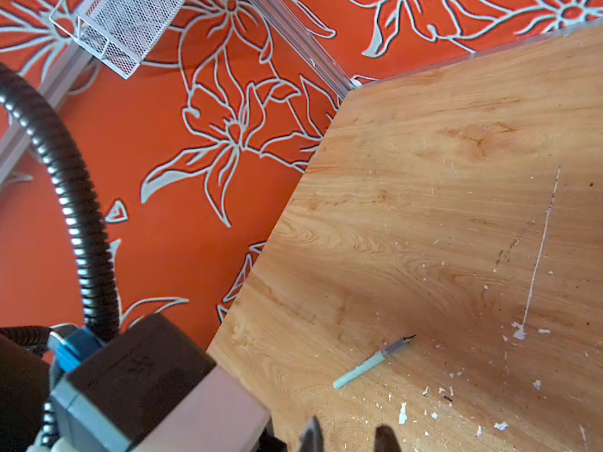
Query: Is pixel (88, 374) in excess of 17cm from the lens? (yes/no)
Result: No.
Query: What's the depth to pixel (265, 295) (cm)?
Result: 70.0cm.
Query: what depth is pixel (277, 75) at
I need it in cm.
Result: 83.4cm.
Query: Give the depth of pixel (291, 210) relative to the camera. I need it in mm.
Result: 789mm.
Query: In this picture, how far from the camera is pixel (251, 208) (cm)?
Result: 83.4cm.
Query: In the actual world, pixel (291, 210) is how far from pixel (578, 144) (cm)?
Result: 53.0cm.
